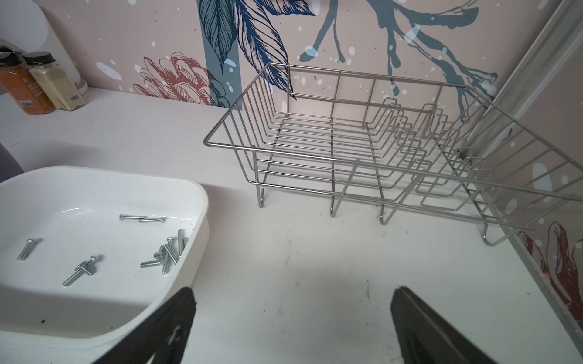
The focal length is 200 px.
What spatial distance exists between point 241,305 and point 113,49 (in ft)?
2.192

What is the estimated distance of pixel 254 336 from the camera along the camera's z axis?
0.207m

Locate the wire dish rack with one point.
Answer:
[347,148]

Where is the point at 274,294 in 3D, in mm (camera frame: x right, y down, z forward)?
(-20, 123, 234)

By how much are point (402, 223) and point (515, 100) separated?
35.5 cm

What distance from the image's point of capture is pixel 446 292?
250mm

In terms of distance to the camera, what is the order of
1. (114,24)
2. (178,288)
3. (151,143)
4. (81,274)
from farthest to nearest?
(114,24)
(151,143)
(81,274)
(178,288)

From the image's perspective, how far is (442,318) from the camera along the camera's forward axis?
0.238 ft

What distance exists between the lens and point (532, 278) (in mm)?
270

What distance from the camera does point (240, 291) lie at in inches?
9.21

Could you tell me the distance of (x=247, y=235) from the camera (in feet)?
0.933

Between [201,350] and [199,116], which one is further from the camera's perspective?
[199,116]

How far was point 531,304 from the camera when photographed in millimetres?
247

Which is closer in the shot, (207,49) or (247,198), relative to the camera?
(247,198)

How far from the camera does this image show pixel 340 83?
0.488m

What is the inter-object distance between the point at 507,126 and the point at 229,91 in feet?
2.083

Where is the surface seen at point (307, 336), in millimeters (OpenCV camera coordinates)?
(16, 150, 209)
